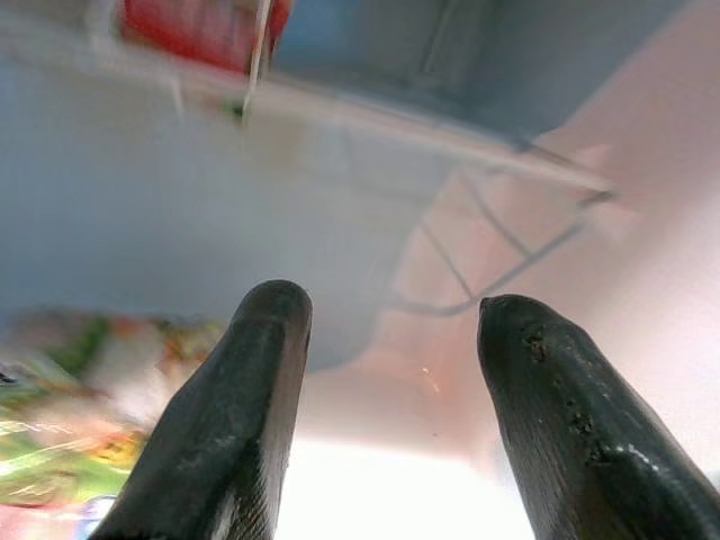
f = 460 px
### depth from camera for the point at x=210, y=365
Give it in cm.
7cm

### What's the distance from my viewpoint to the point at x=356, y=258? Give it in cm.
29cm

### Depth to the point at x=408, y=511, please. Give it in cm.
22cm

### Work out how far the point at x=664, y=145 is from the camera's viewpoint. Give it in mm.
168mm

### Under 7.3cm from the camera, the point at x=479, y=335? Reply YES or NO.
NO

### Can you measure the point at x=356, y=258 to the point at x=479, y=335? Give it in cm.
19cm

